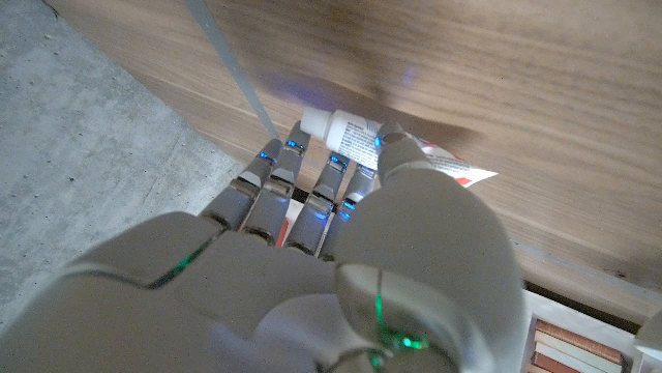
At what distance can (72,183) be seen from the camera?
315 mm

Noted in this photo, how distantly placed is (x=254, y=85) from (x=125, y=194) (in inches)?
13.59

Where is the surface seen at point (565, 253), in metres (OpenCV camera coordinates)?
(0.269, 0.064, 0.258)

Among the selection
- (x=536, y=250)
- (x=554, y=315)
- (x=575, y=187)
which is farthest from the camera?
(x=554, y=315)

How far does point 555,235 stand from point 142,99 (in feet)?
1.832

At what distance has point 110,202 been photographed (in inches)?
14.58

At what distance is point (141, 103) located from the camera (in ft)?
1.170

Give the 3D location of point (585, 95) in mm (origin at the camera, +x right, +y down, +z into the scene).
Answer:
(109, -37, 96)

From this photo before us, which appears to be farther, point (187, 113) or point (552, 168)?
point (187, 113)

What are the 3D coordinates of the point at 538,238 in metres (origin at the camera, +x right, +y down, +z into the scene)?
(0.232, 0.047, 0.251)

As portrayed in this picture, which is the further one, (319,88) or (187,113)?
(187,113)

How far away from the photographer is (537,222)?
0.217 metres

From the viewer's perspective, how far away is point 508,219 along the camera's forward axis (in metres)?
0.237

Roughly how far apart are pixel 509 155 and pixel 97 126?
0.470 m

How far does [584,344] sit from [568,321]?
0.127 feet

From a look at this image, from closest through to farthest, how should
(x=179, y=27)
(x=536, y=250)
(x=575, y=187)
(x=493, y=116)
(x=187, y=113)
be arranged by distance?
(x=493, y=116)
(x=575, y=187)
(x=179, y=27)
(x=536, y=250)
(x=187, y=113)

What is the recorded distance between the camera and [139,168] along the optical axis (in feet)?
1.289

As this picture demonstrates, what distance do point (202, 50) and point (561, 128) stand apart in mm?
245

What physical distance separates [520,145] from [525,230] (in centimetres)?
15.8

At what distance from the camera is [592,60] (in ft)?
0.275

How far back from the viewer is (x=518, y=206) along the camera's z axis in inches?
8.04

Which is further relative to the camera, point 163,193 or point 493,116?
point 163,193

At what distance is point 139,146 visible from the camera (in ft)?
1.245
